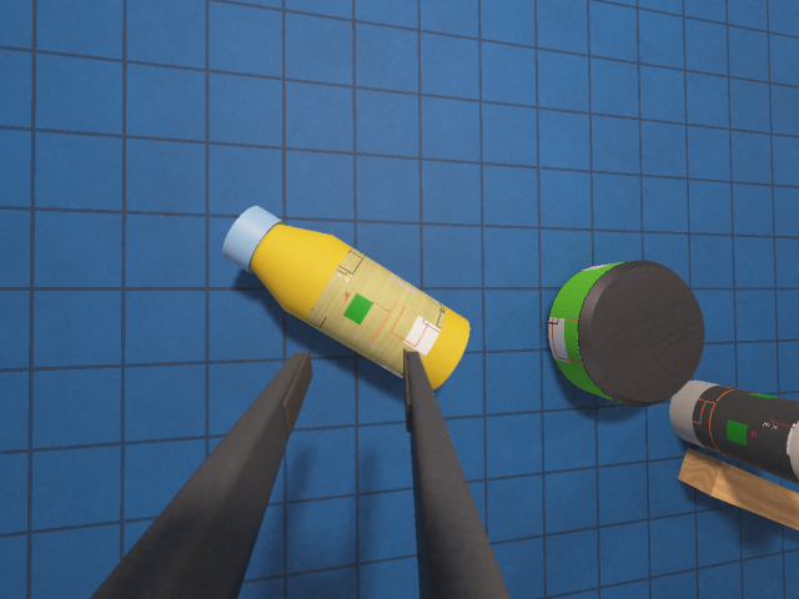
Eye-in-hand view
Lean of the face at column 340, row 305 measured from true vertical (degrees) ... 74
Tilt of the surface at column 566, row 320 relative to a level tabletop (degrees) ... 90
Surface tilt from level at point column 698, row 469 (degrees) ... 90
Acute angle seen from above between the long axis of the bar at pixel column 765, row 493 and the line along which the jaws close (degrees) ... 23
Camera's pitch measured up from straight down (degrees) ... 10
